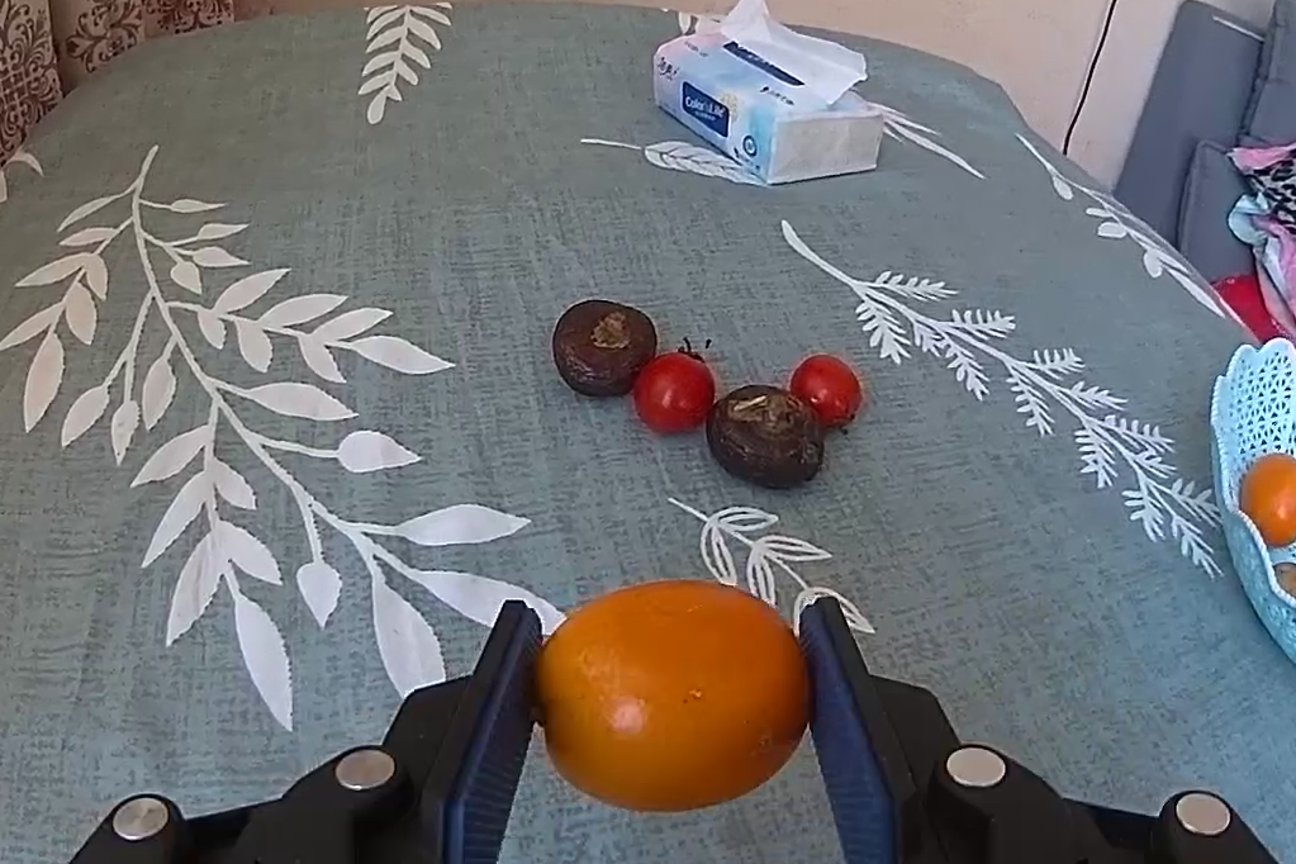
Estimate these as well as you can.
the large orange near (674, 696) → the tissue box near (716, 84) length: 40 cm.
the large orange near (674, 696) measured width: 4 cm.
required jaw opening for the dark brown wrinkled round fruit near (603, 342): 4 cm.
